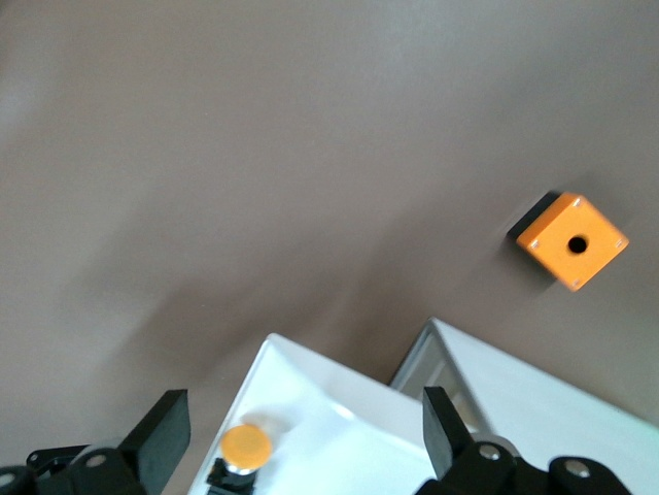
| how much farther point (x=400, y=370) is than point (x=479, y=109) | 3.5 inches |
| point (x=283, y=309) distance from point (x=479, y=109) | 13.5 inches |
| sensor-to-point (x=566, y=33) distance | 16.8 inches |
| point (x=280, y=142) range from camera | 18.7 inches |
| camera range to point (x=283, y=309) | 21.0 inches |
